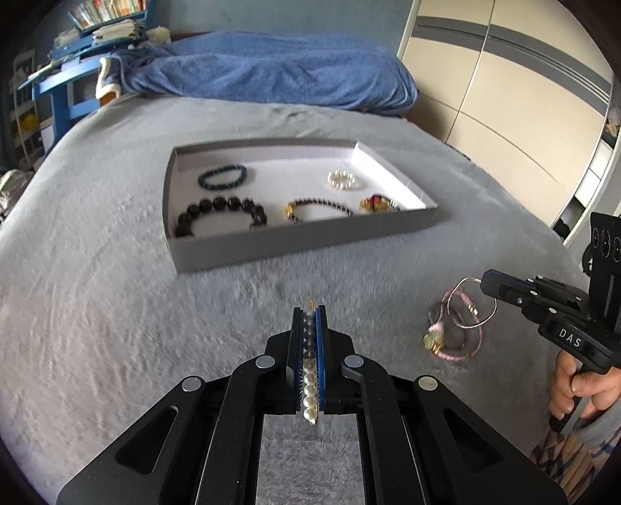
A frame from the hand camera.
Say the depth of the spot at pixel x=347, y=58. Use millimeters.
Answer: About 782 millimeters.
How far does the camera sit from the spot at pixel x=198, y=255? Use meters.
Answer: Somewhere near 0.162 meters.
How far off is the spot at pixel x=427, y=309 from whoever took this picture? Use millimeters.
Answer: That's 194 millimeters.
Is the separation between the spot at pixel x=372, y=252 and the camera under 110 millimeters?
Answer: no
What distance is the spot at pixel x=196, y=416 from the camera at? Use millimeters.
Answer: I'd estimate 54 millimeters.
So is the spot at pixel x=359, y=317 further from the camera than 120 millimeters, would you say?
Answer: yes
